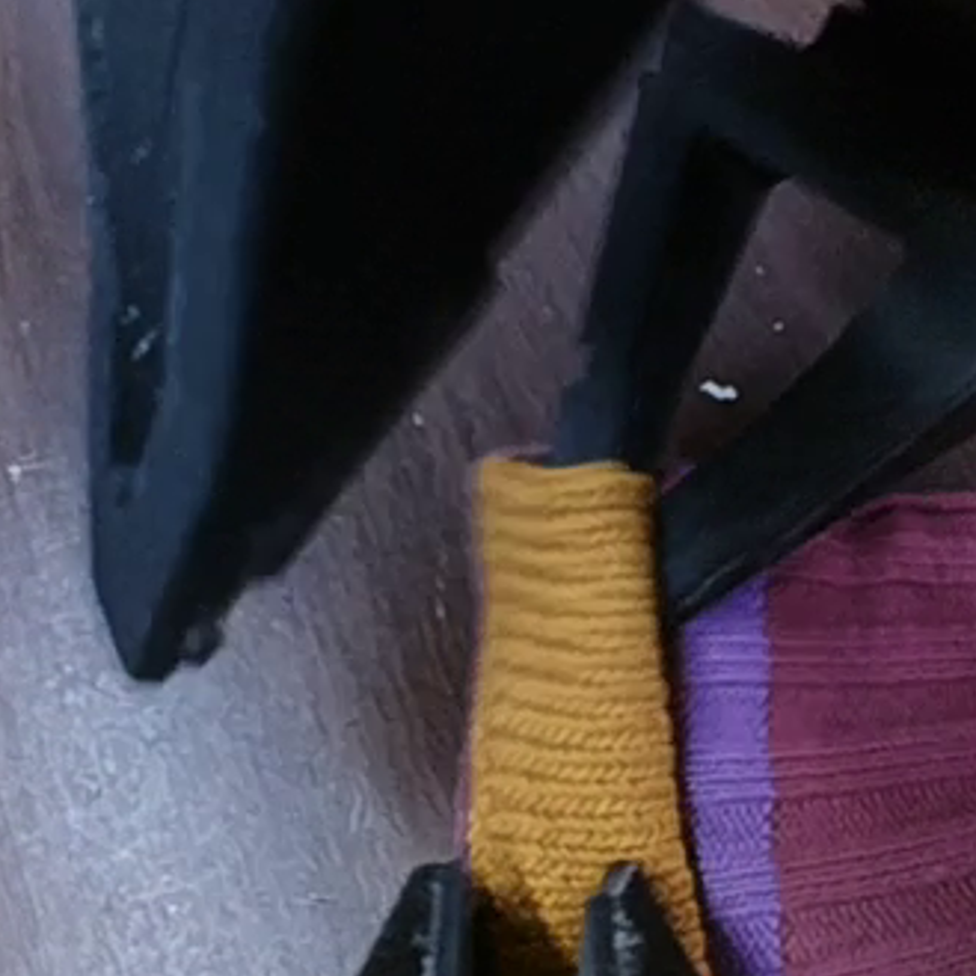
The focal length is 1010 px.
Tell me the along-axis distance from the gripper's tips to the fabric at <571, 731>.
0.013 m

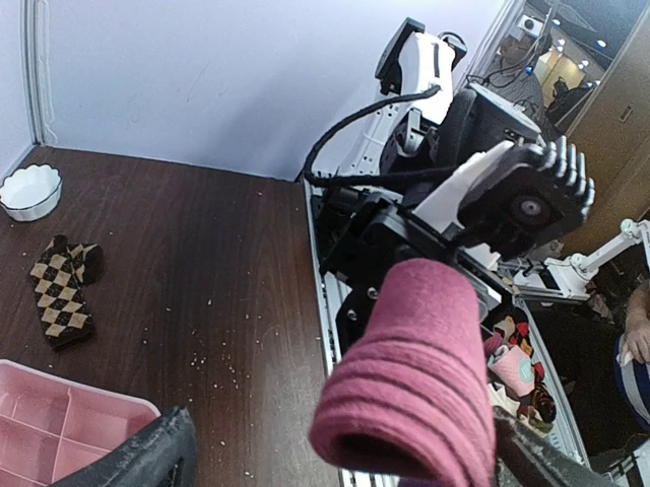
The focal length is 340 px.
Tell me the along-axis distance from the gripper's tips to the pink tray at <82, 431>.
0.126 m

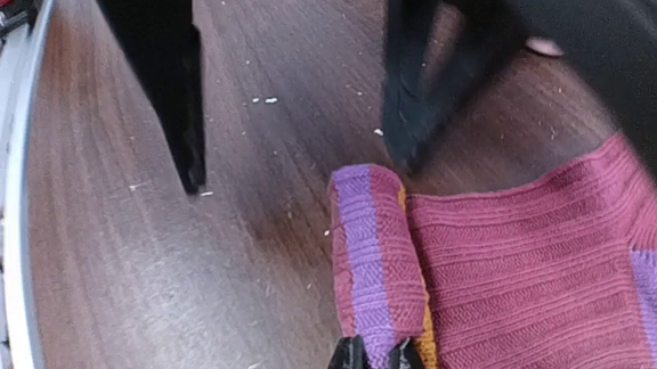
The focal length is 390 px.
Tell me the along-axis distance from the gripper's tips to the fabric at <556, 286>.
0.019 m

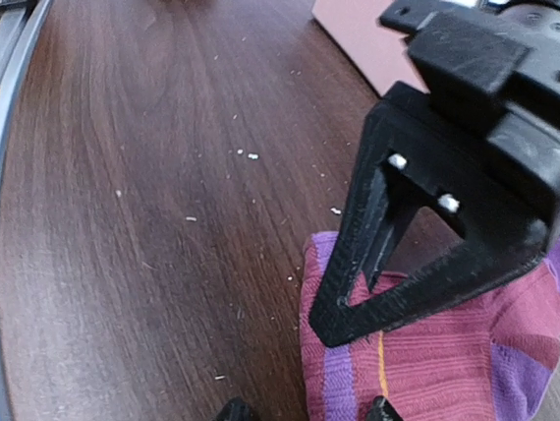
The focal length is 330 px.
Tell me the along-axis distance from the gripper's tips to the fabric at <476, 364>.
0.038 m

